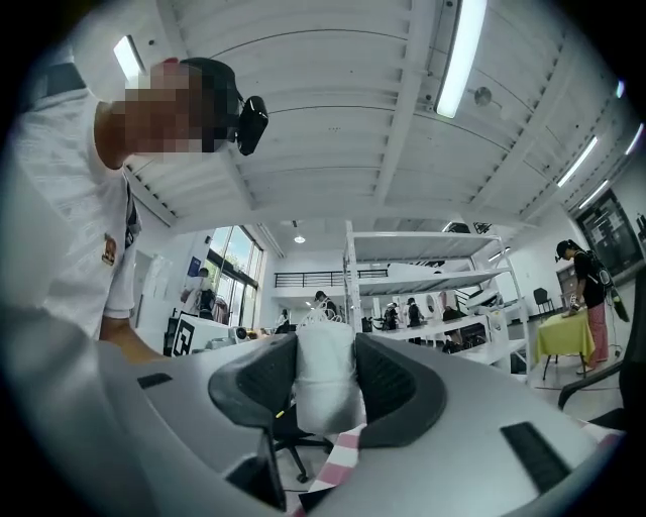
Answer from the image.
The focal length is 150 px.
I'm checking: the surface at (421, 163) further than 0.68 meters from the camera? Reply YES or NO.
YES
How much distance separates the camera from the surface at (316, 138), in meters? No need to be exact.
1.46 meters
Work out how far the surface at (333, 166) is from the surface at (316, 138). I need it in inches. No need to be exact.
17 inches
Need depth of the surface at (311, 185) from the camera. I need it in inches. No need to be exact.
82 inches
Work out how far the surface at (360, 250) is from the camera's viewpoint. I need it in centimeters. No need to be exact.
162 centimeters
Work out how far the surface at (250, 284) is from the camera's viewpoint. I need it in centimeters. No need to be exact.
602 centimeters
